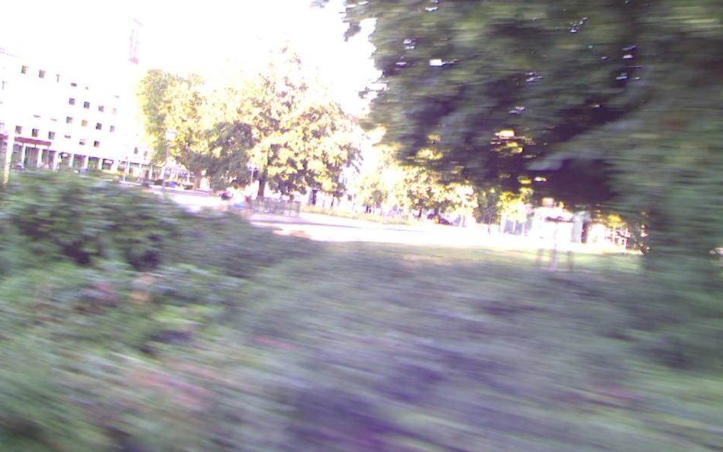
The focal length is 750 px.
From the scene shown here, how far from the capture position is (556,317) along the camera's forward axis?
14.8 feet

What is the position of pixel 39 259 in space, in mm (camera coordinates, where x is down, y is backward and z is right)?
(243, -5512, -2423)

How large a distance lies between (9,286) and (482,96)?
15.6ft

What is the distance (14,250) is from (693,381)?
456 cm

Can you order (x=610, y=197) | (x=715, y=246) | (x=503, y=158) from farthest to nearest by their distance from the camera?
(x=503, y=158) > (x=610, y=197) > (x=715, y=246)

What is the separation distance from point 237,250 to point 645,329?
330cm

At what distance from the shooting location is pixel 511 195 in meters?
10.8

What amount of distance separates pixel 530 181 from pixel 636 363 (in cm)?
838

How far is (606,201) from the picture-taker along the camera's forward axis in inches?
464

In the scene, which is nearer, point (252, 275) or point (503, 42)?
point (503, 42)

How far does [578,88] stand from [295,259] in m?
3.05

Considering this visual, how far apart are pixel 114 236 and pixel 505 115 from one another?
3827 mm

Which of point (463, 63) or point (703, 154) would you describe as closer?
point (703, 154)

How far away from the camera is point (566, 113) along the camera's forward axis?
7266 mm

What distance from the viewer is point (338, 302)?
13.8 ft

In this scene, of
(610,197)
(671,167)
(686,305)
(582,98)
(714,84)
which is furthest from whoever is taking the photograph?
(610,197)

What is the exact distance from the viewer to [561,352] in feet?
12.6

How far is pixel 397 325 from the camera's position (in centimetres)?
419

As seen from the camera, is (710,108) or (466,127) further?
(466,127)

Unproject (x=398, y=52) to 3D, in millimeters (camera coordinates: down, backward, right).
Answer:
(-2170, -9788, 455)

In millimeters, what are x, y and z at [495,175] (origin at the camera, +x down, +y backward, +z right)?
(-690, -10863, 1879)

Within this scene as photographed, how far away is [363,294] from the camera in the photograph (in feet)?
15.7

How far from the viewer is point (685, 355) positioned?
12.1 ft
